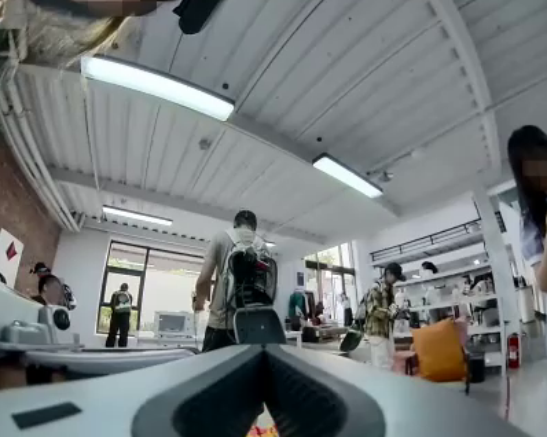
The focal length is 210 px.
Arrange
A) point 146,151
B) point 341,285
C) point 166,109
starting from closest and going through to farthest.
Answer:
point 166,109, point 146,151, point 341,285

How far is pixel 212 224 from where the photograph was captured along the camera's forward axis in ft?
14.95

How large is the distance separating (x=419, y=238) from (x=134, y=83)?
25.941 feet

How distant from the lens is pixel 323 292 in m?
5.36

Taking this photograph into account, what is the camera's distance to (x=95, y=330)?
3284 millimetres

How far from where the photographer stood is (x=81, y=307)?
129.12 inches

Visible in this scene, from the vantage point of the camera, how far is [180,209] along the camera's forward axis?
3411 millimetres

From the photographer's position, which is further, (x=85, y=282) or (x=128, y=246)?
(x=128, y=246)

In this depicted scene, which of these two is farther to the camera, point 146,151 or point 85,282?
point 85,282

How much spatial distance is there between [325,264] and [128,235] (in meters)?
5.22

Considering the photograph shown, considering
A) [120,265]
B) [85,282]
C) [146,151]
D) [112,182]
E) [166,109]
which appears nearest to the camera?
[166,109]

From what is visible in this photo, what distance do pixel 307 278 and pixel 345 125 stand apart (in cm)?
424.6

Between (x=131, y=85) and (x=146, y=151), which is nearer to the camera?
(x=131, y=85)

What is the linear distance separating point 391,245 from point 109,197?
8134 mm

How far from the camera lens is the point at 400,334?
9.007 ft

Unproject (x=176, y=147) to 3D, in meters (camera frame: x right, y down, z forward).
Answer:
(-1.203, -0.917, 2.428)

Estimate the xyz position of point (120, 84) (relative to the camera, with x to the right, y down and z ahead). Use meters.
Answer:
(-1.126, -1.053, 1.222)

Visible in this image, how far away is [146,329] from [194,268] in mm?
1999

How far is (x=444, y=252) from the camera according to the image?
114.69 inches

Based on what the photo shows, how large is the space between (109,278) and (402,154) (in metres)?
6.28

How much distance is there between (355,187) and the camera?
2613 millimetres

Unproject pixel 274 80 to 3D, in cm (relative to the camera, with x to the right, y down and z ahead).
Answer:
(1.8, -126.6, 175.1)

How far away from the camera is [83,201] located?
129.32 inches
